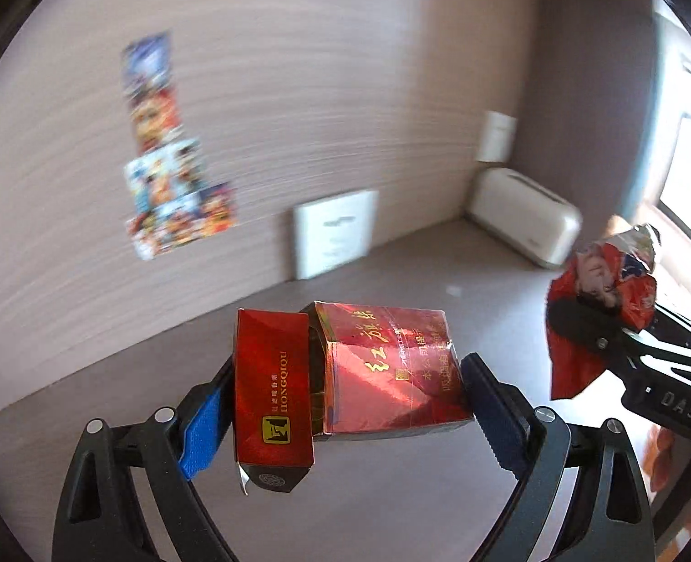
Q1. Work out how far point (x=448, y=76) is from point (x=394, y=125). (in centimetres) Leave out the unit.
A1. 10.0

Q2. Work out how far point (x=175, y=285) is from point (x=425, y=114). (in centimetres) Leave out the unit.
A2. 30.4

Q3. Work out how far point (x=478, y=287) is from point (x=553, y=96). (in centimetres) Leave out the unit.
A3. 35.9

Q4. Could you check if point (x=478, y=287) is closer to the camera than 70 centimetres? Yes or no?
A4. yes

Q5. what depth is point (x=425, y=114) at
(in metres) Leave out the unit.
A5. 0.259

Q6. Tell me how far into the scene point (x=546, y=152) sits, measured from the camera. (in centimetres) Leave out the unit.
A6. 34.4

